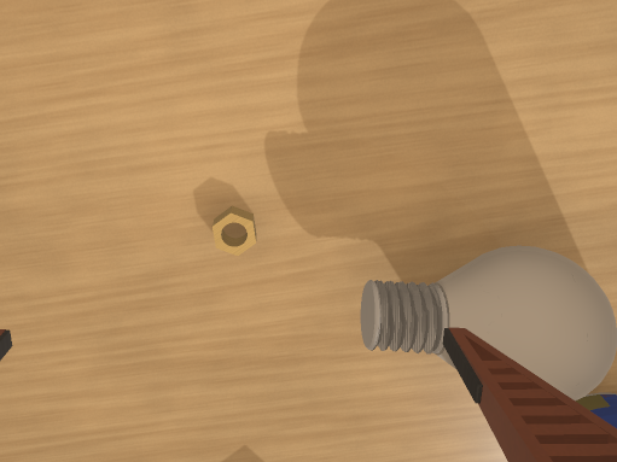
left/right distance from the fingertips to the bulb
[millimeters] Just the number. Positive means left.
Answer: -88
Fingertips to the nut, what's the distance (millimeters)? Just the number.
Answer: 82
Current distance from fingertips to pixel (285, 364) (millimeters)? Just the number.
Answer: 114
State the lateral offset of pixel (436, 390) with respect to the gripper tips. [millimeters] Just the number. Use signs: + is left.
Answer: -86
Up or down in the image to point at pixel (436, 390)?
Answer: down
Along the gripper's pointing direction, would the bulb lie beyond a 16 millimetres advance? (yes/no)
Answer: Yes
